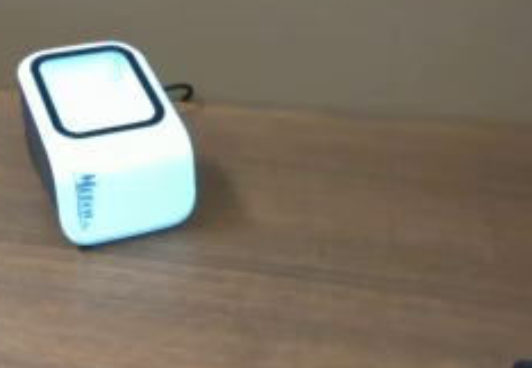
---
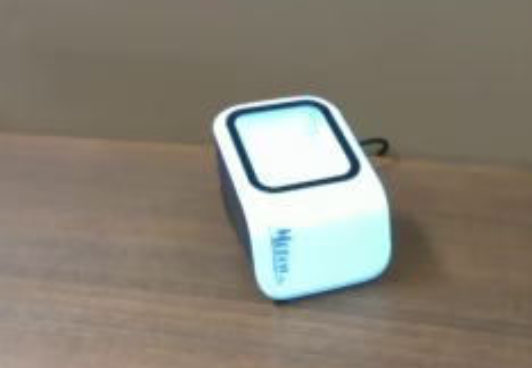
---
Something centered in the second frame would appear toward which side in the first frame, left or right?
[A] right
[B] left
B
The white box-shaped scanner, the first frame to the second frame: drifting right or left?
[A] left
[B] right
B
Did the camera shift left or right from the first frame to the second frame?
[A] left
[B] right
A
